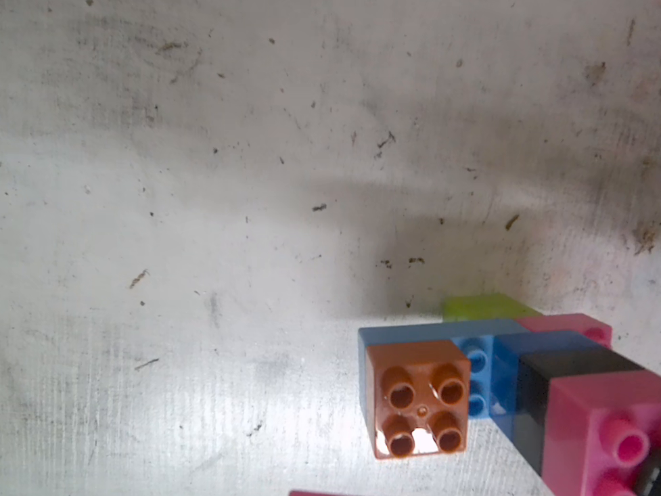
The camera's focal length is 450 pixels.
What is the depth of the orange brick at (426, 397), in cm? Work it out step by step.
Physical size ≈ 3.3 cm
Endpoints: (365, 402), (467, 395)
Size in pixels = sqrt((467 - 365)^2 + (402 - 395)^2) = 102 px
Distance = focal length * physical size / size in pixels = 450 * 3.3 / 102 = 14.6 cm
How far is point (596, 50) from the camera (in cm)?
20.1
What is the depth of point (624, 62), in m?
0.204
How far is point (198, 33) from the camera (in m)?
0.180
